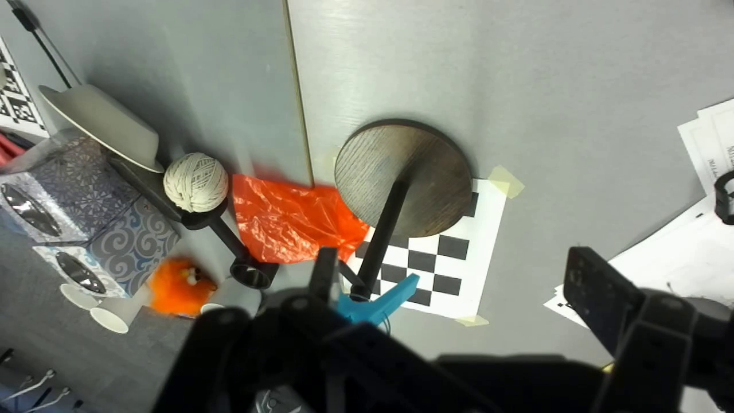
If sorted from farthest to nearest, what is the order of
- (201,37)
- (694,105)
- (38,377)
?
(38,377) > (201,37) > (694,105)

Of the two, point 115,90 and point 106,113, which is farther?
point 115,90

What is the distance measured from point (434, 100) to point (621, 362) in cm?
38.8

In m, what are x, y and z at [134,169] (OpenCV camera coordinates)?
(-0.314, -0.051, 0.565)

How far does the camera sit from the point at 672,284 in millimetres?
503

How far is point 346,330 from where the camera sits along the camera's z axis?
0.317 ft

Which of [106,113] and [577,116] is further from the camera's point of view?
[106,113]

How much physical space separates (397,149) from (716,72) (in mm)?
293

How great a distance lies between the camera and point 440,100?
17.43 inches

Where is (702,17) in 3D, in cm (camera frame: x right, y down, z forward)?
(26.8, -15.3, 33.9)

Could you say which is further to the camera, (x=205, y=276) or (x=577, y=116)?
(x=205, y=276)

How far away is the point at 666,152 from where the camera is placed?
1.349 ft

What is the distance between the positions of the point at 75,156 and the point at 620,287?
635 millimetres

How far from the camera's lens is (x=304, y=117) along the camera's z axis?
1.649ft

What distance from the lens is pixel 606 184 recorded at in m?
0.449

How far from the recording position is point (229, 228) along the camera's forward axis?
0.653m

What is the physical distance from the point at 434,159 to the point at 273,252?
0.287 metres

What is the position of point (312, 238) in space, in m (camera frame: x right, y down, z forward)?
(-0.079, 0.044, 0.589)

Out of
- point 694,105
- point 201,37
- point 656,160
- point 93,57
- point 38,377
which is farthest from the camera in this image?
point 38,377

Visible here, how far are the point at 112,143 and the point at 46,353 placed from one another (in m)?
4.014

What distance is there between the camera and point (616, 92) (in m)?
0.391

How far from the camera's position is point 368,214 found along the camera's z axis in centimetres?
54.6

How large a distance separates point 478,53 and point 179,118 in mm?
385
